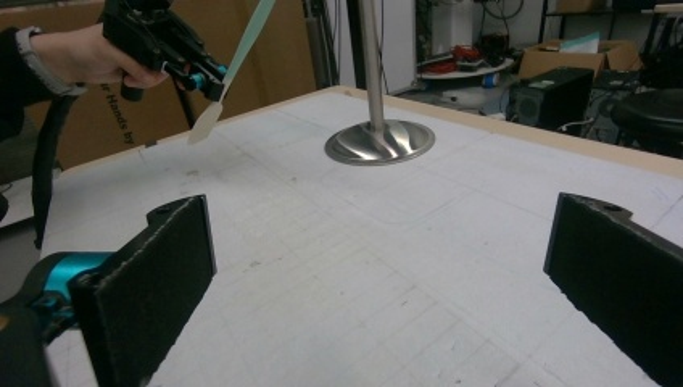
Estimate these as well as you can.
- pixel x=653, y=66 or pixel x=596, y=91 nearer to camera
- pixel x=596, y=91
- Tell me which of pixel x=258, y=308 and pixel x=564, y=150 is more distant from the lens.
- pixel x=564, y=150
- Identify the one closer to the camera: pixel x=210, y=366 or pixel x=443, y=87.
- pixel x=210, y=366
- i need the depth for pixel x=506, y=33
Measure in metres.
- 3.25 m
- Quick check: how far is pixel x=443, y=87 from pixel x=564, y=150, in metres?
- 2.85 m
